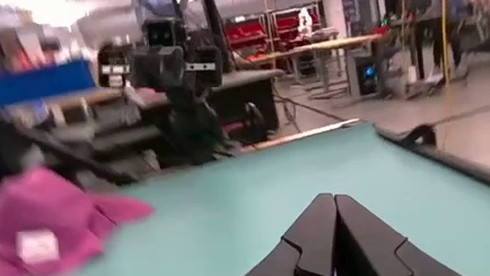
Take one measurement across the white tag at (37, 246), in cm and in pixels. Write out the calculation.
Physical size ≈ 4.2 cm
Edges: (36, 231), (39, 262)
Apparent size = √((39 − 36)² + (262 − 231)²) = 31 px
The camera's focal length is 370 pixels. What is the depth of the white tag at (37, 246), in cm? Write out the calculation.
Distance = focal length × physical size / apparent size = 370 × 4.2 / 31 = 50.1 cm
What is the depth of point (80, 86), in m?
1.71
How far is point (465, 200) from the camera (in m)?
0.46
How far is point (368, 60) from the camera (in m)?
4.53
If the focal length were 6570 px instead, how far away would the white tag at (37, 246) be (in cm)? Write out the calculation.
Distance = focal length × physical size / apparent size = 6570 × 4.2 / 31 = 890.1 cm
